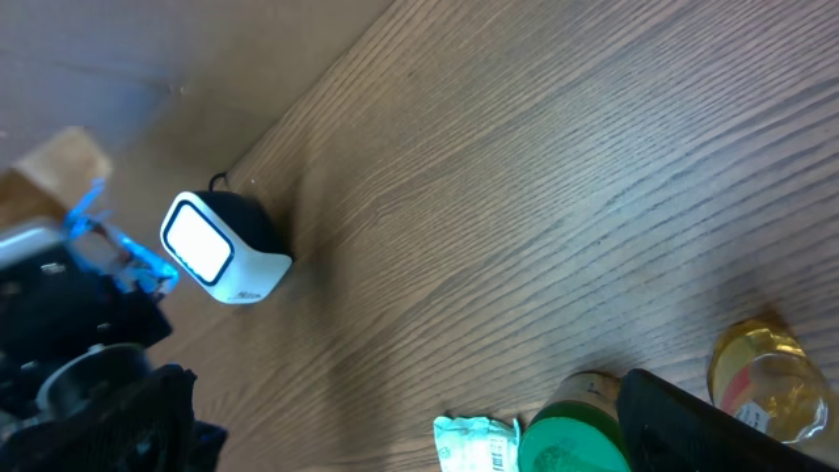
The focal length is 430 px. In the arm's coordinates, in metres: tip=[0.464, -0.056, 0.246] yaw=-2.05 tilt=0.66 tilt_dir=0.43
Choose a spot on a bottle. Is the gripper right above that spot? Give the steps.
Bottle: pixel (770, 391)
Going straight down, the gripper lands at: (599, 271)
Gap right in the picture ~ 0.087 m
Gap up in the picture ~ -0.042 m
Picture right, in the arm's axes = (cos(yaw), sin(yaw)) = (cos(-2.05), sin(-2.05)) = (-0.461, -0.887)
Picture up, in the arm's axes = (-sin(yaw), cos(yaw)) = (0.887, -0.461)
Move = gap right * picture right + gap up * picture up = 0.087 * (-0.461, -0.887) + (-0.042) * (0.887, -0.461) = (-0.077, -0.058) m
New position = tip + move = (0.464, -0.056) + (-0.077, -0.058) = (0.387, -0.114) m
Distance to move = sqrt((-0.077)**2 + (-0.058)**2) = 0.096 m
Lined up (within 0.02 m)? 0.096 >= 0.02, so no
